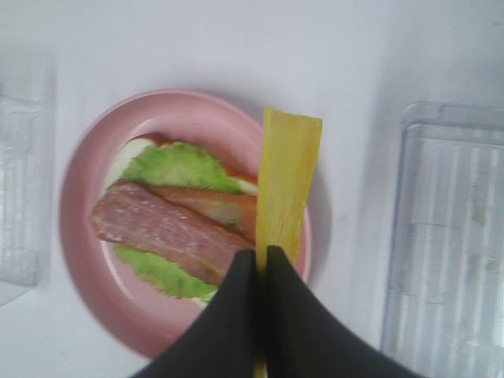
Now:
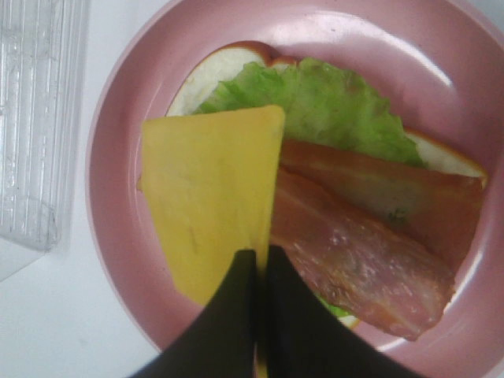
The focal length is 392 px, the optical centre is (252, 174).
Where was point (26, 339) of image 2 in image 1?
[21, 356]
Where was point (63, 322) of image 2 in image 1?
[47, 338]
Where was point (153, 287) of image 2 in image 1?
[105, 296]
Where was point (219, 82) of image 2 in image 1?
[132, 158]
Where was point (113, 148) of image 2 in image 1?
[73, 205]
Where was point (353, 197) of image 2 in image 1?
[208, 215]
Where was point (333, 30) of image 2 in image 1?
[195, 122]
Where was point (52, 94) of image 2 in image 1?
[34, 175]
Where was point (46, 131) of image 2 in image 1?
[31, 200]
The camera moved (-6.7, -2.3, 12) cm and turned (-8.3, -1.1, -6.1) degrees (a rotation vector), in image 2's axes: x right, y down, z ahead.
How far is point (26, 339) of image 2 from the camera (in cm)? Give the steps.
Same point in image 1: (21, 356)
Lens distortion: small
Corrected for the turn = (21, 356) rotated by (8.3, 1.1, 6.1) degrees = (28, 266)
Parallax in y = 266 - 339 = -73 px
Pixels from centre = 266 - 174 = 92 px
Depth = (focal length * move down - pixels from centre * move ahead) / parallax = (392 * (-2.3) - 92 * 12) / (-73) = (-901.6 - 1104) / (-73) = -2005.6 / (-73) = 27.5 cm
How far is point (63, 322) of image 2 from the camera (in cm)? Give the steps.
Same point in image 1: (47, 338)
Lens distortion: small
Corrected for the turn = (47, 338) rotated by (8.3, 1.1, 6.1) degrees = (53, 253)
Parallax in y = 253 - 322 = -69 px
Pixels from centre = 253 - 174 = 79 px
Depth = (focal length * move down - pixels from centre * move ahead) / parallax = (392 * (-2.3) - 79 * 12) / (-69) = (-901.6 - 948) / (-69) = -1849.6 / (-69) = 26.8 cm
